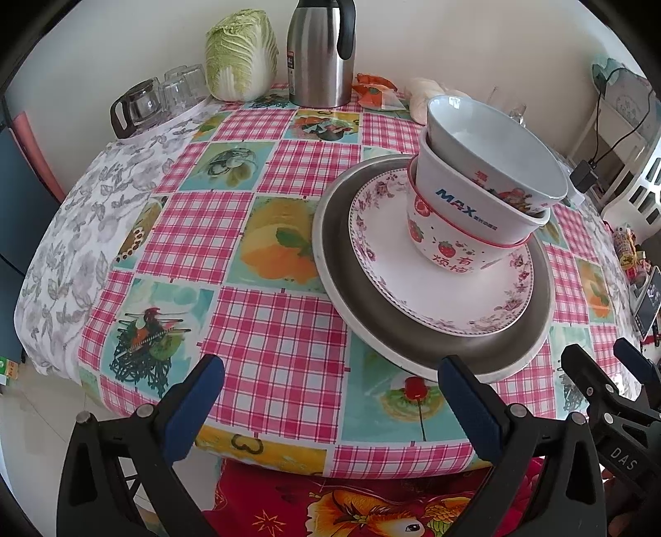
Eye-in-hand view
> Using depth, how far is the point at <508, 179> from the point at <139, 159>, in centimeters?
roughly 53.2 cm
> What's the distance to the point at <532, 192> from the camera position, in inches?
roughly 3.8 in
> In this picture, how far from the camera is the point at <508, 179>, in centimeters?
roughly 9.9 cm
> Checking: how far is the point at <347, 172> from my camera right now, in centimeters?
roughly 22.3 cm
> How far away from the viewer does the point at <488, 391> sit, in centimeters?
roughly 7.3 cm
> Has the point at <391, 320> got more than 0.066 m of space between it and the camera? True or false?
true
